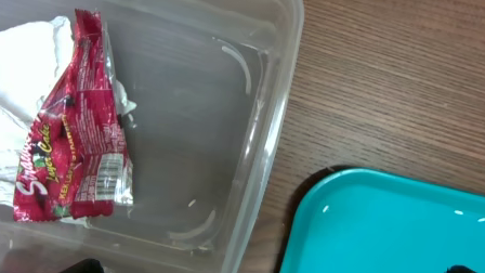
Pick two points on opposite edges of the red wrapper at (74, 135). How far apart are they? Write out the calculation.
Real size ~ 13.0 cm
Opposite edges: (71, 216), (81, 11)
Size in pixels = sqrt((81 - 71)**2 + (216 - 11)**2) = 205 px
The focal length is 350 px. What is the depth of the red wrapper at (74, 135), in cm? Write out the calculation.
Depth = focal length * real size / size in pixels = 350 * 13.0 / 205 = 22.2 cm
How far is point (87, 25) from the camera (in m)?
0.21
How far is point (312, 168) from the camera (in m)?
0.27
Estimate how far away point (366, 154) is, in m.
0.27
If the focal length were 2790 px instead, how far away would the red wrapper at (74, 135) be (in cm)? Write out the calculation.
Depth = focal length * real size / size in pixels = 2790 * 13.0 / 205 = 176.9 cm
